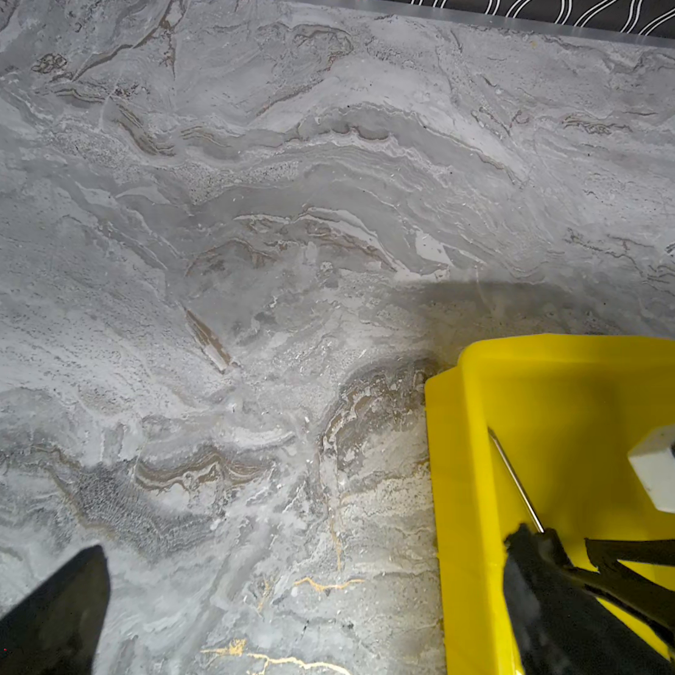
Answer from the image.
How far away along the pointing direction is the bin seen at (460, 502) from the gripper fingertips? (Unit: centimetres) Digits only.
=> 10.9
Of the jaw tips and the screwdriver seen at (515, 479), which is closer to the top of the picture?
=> the screwdriver seen at (515, 479)
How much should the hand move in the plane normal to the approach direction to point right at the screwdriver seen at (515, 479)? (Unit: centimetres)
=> right: 14.4; down: 12.2
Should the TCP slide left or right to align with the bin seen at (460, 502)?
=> right
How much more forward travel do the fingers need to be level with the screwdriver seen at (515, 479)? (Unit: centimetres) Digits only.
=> 15.7
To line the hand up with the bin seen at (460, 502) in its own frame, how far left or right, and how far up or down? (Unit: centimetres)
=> right: 8.5; down: 9.2
